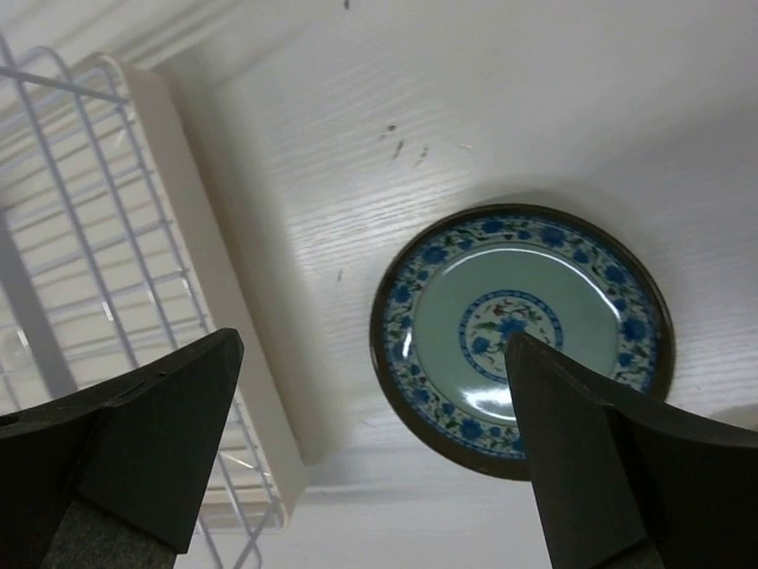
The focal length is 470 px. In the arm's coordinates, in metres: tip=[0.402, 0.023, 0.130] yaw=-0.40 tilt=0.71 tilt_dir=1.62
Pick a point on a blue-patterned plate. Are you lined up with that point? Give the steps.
Blue-patterned plate: at (488, 326)
Spot straight below the gripper: (451, 271)
Gap right in the image ~ 0.021 m
Gap up in the image ~ -0.029 m
Image right, in the arm's axes = (cos(yaw), sin(yaw)) = (cos(-0.40), sin(-0.40)) = (0.921, -0.389)
Image up, in the arm's axes = (-sin(yaw), cos(yaw)) = (0.389, 0.921)
Move = gap right * image right + gap up * image up = 0.021 * (0.921, -0.389) + (-0.029) * (0.389, 0.921) = (0.008, -0.035) m
New position = tip + move = (0.402, 0.023) + (0.008, -0.035) = (0.410, -0.012) m
Distance to move = sqrt(0.008**2 + (-0.035)**2) = 0.036 m
Lined up (within 0.02 m)? 0.036 >= 0.02, so no
